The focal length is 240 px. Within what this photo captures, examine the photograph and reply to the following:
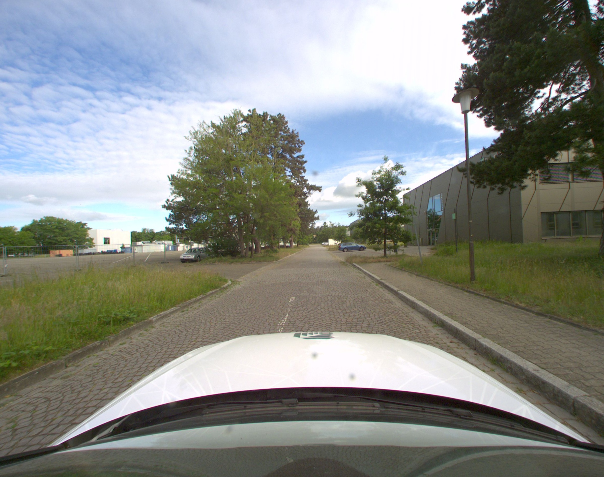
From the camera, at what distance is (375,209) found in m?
16.7

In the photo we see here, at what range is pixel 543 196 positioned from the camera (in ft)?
63.6

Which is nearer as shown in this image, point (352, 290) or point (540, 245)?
point (352, 290)

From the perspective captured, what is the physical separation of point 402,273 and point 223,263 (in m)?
15.9

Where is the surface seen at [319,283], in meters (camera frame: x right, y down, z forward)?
(0.68, 1.68, 9.08)

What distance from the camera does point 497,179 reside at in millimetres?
10132

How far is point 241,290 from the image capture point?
8.64 metres

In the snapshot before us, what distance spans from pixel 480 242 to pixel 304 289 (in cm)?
2075

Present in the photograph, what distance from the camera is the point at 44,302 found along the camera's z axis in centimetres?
437

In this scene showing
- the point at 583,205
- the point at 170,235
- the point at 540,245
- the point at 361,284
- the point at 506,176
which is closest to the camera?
the point at 361,284

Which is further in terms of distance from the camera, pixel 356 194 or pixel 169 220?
pixel 169 220

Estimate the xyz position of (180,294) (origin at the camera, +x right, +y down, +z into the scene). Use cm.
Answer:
(-358, 165, 721)

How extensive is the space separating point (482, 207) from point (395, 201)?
14.8 m

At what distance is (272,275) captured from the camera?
11.9 metres

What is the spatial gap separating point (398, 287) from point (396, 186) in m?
12.1

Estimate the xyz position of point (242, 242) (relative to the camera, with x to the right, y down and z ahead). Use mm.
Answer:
(-5839, 450, 24009)

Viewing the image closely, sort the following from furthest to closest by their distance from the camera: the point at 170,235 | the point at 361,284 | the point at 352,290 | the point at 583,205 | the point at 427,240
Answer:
the point at 427,240 > the point at 170,235 > the point at 583,205 > the point at 361,284 > the point at 352,290

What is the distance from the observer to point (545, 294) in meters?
4.77

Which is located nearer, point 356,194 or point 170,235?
point 356,194

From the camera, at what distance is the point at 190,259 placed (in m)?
24.1

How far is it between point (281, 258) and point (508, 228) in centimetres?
2143

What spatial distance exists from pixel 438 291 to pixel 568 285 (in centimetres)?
246

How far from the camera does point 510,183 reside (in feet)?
32.7
